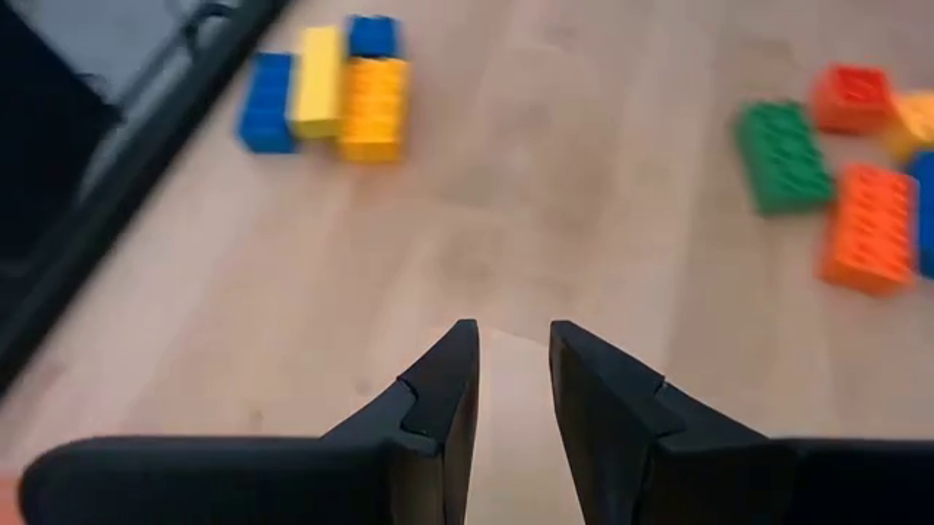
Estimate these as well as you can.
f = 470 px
### If you cut the picture in two and binned the half without the green block at column 782, row 158, which half, right or left, did you bin?
left

### If the yellow block at column 315, row 85 were knocked directly away from the green block at column 782, row 158, would it slide toward the right or left edge of the picture?
left

### Of the right or left border of the picture, which does the small orange block at column 867, row 264 sit away from?
left

### With x increasing to the right across the image, is the x-coordinate of the yellow block at column 315, row 85 less than that of the small orange block at column 867, row 264?
yes

### If pixels are streamed from the bottom row upward, does the small orange block at column 867, row 264 arrive before the yellow block at column 315, row 85?
yes

